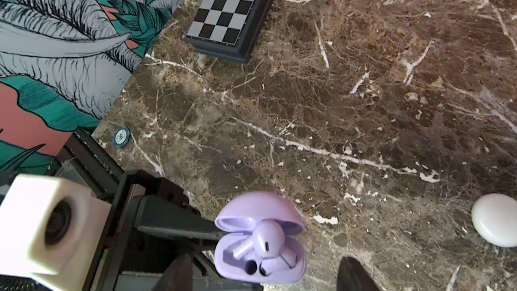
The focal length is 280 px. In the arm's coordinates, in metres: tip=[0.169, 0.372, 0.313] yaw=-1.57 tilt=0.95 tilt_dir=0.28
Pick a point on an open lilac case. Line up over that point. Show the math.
Open lilac case: pixel (261, 243)
Spot straight below the gripper: (302, 264)
Offset right in the picture ≈ -0.017 m
Offset up in the picture ≈ 0.008 m
Picture right, in the arm's axes = (cos(yaw), sin(yaw)) = (cos(-1.57), sin(-1.57)) = (0.001, -1.000)
Picture up, in the arm's axes = (-sin(yaw), cos(yaw)) = (1.000, 0.001)
Move = offset right × picture right + offset up × picture up = -0.017 × (0.001, -1.000) + 0.008 × (1.000, 0.001) = (0.008, 0.017) m
Goal = tip + move = (0.169, 0.372) + (0.008, 0.017) = (0.177, 0.389) m
Distance to move = √(0.008² + 0.017²) = 0.019 m
Lined up already (within 0.02 m)? 0.019 < 0.02, so yes
